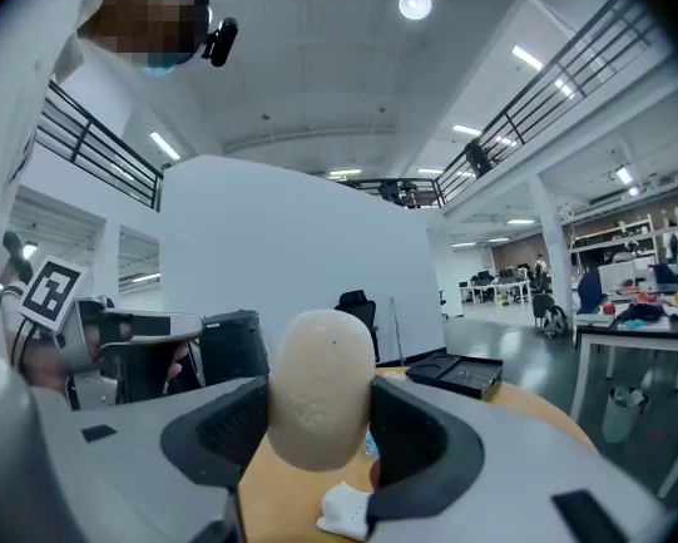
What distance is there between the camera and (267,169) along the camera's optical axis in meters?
2.275

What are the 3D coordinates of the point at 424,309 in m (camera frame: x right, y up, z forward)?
(1.090, -0.467, 2.291)

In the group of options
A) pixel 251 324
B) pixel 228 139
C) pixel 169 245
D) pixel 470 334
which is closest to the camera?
pixel 251 324

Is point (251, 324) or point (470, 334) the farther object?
point (470, 334)

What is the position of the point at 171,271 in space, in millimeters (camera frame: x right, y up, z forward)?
(-2141, 36, 1915)

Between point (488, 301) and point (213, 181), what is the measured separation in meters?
7.492

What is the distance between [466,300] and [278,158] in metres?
7.456

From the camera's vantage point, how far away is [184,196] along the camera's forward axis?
2.077 m

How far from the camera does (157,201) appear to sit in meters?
2.169

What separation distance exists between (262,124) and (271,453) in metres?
5.598

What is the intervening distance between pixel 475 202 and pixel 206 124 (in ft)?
19.107

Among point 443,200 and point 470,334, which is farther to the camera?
point 443,200

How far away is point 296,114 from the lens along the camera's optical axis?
3782 mm

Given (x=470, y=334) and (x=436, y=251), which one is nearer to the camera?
(x=470, y=334)

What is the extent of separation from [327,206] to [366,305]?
4.223ft

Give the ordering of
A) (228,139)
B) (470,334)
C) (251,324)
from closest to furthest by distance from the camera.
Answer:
(251,324) → (470,334) → (228,139)

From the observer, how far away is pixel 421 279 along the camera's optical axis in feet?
7.687

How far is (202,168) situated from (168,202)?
684 mm

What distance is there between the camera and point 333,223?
228.1 cm

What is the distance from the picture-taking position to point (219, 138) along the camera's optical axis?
12.398ft

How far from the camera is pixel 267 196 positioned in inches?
87.41

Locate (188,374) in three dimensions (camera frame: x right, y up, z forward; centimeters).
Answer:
(-146.7, -99.3, 137.4)

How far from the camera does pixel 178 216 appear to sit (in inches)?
79.82
